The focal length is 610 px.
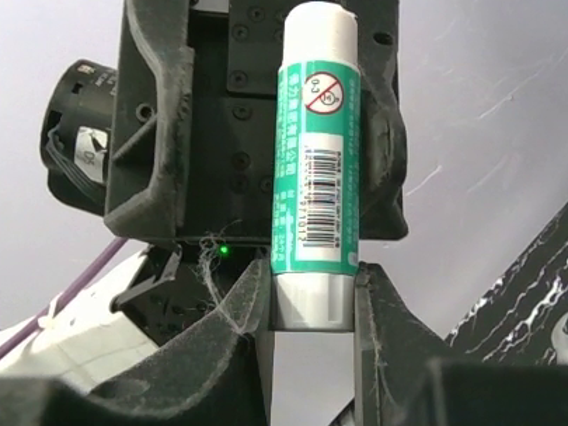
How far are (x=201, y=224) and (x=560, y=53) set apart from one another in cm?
64.6

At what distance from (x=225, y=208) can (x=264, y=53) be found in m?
0.056

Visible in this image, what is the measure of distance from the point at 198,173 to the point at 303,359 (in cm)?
10.5

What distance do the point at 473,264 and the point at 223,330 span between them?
2.368 ft

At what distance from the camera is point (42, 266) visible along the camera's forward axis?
2.496 ft

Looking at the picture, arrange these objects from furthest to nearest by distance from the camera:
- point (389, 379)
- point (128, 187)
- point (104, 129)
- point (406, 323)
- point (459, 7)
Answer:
point (459, 7), point (104, 129), point (128, 187), point (406, 323), point (389, 379)

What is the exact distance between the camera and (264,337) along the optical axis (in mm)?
96

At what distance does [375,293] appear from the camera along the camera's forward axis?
0.113 meters

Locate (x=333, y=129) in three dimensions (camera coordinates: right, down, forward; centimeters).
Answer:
(1.1, -1.9, 13.7)

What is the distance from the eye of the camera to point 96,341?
358 mm

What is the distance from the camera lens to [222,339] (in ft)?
0.314

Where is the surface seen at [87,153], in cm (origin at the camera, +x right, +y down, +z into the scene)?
(-8.7, -2.7, 28.4)

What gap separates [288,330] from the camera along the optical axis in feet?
0.326

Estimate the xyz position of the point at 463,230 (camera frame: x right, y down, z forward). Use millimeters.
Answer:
(232, 23, 765)

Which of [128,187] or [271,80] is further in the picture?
[271,80]

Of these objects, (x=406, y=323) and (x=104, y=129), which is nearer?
(x=406, y=323)

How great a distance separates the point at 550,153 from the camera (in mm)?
738

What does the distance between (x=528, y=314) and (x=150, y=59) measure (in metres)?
0.588

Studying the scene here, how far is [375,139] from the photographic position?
14.7cm

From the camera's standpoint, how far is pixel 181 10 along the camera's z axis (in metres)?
0.192

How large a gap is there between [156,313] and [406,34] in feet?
1.583

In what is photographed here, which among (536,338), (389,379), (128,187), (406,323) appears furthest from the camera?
(536,338)

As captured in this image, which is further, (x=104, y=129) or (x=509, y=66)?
(x=509, y=66)
